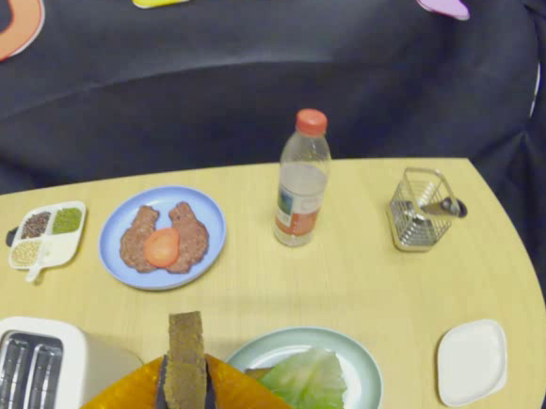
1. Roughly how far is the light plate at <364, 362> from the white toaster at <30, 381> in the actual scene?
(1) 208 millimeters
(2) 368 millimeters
(2) 368 millimeters
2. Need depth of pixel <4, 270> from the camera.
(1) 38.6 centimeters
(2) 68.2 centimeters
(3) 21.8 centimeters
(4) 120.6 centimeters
(1) 38.6 centimeters
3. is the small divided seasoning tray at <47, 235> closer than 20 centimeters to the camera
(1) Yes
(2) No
(2) No
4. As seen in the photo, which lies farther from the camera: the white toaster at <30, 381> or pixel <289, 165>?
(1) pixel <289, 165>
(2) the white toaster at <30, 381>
(1) pixel <289, 165>
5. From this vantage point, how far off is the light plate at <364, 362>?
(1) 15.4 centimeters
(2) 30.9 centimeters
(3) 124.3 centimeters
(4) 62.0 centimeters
(2) 30.9 centimeters
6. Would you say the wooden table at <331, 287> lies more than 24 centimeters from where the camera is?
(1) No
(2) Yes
(2) Yes
